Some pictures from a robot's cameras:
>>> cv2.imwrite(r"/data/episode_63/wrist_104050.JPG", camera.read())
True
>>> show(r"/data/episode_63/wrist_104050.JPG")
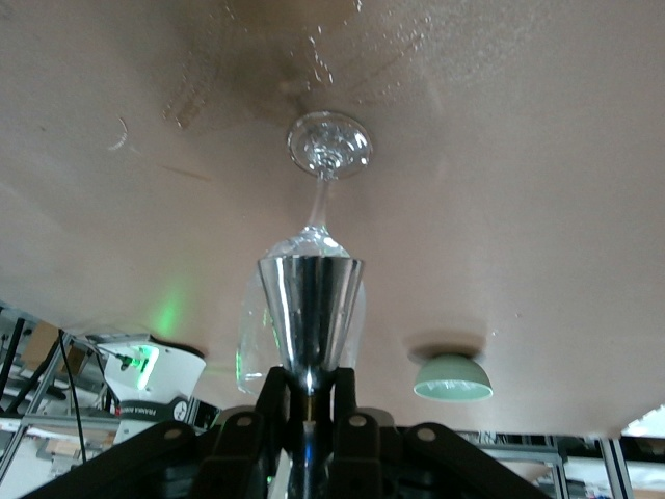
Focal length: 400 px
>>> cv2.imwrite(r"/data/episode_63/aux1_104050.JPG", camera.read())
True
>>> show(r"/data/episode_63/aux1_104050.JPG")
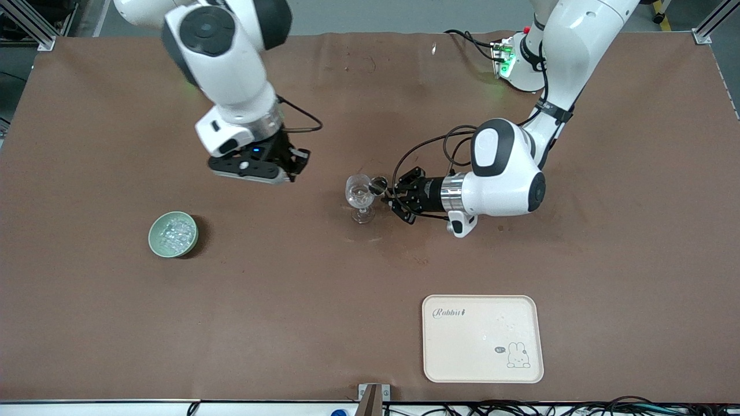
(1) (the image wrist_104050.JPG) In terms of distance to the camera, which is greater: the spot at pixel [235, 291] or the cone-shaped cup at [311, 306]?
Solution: The spot at pixel [235, 291]
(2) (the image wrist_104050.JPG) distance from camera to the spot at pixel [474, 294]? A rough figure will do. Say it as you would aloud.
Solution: Fifty-one centimetres
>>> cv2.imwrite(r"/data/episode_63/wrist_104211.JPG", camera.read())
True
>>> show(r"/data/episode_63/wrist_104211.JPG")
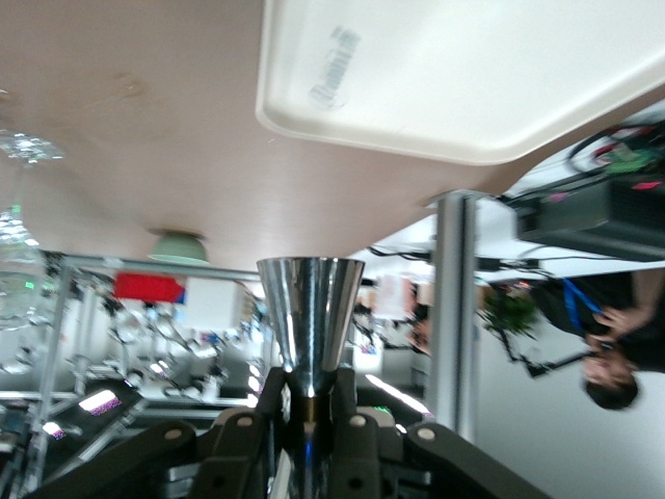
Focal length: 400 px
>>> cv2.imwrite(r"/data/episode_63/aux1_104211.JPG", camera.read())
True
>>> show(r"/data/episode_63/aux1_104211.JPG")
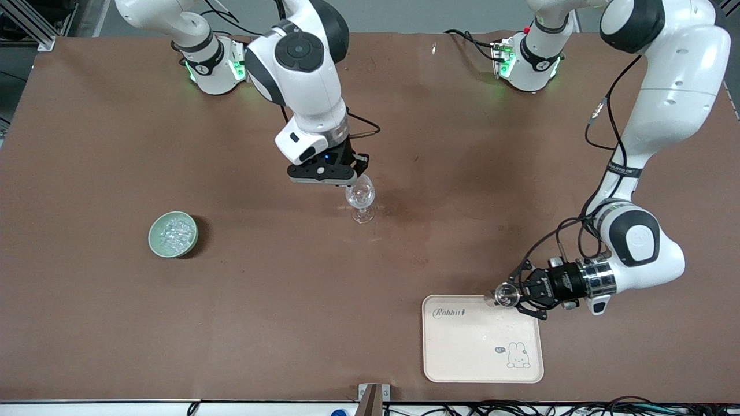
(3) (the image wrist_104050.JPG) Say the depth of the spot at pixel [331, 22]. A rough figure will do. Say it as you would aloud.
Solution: Twenty-four centimetres
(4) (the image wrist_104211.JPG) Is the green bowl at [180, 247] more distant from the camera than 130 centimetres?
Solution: No
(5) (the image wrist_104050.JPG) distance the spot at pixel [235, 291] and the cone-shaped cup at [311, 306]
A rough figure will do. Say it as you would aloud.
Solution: Forty-five centimetres
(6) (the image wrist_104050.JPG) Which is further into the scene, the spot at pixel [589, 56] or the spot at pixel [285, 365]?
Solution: The spot at pixel [589, 56]
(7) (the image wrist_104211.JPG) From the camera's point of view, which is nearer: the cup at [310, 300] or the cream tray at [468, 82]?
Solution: The cup
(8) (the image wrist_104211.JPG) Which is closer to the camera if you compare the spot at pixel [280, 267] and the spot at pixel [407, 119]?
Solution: The spot at pixel [280, 267]
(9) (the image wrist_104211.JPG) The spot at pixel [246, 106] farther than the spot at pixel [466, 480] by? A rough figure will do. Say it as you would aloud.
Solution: Twenty-two centimetres
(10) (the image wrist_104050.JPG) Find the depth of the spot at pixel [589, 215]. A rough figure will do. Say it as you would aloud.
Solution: Thirty-seven centimetres
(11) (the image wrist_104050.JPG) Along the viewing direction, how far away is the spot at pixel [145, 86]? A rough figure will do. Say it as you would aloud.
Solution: Twenty-nine centimetres
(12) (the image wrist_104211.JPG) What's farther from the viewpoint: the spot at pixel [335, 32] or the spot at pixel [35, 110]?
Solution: The spot at pixel [35, 110]
